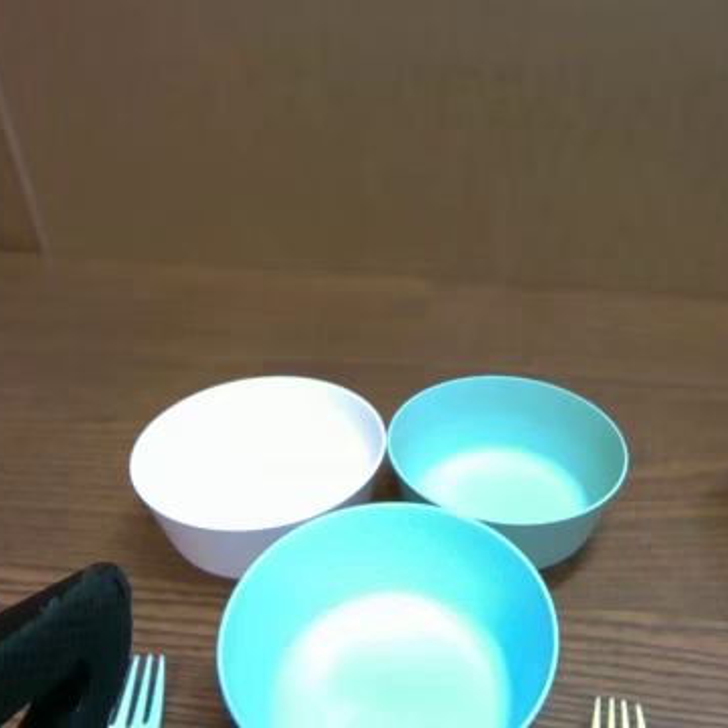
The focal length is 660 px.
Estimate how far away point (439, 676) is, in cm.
26.2
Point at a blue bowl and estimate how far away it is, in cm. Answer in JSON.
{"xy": [387, 629], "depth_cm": 27.8}
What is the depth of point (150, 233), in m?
0.620
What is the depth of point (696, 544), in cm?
33.9
